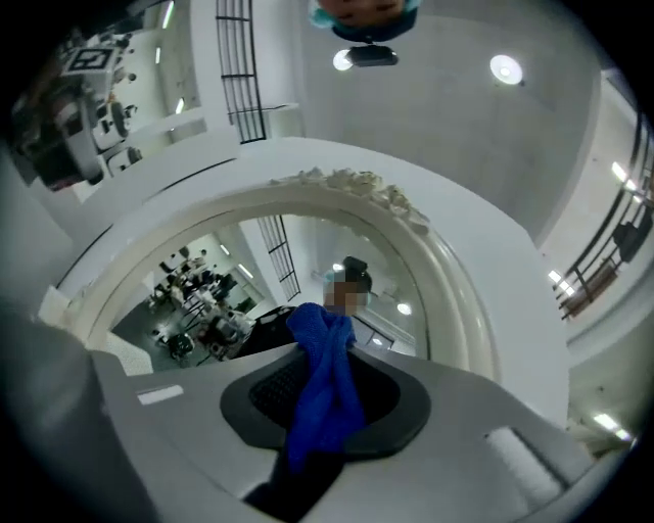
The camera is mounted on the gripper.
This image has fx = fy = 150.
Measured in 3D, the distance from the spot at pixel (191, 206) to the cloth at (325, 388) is 375 mm.
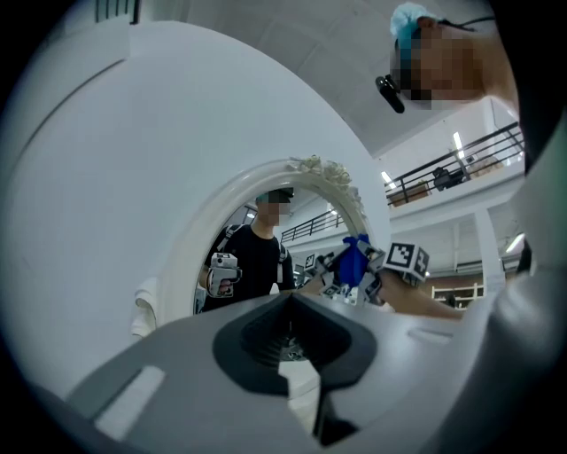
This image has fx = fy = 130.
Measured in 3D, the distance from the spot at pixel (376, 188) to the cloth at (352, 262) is 518 mm.
